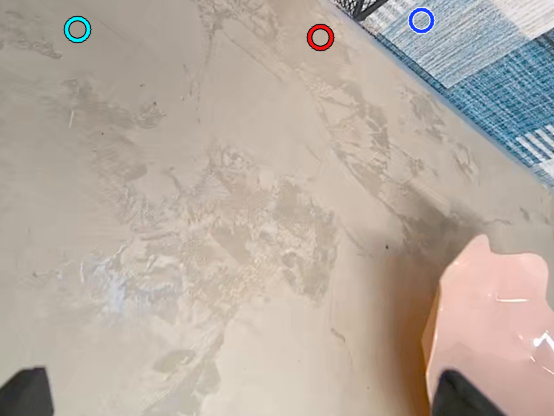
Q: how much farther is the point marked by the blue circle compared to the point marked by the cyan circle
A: ~22.8cm.
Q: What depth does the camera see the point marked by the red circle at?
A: ~45.9cm.
